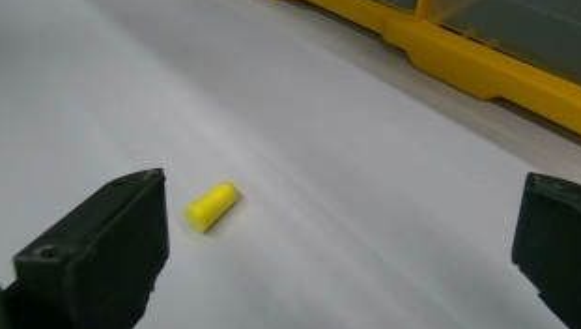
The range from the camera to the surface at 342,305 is 0.149 meters.
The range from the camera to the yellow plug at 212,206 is 0.171 meters.
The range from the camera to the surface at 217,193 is 0.175 meters.
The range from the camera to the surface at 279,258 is 0.164 meters.
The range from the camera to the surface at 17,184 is 0.198 meters.
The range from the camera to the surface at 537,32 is 0.205 meters.
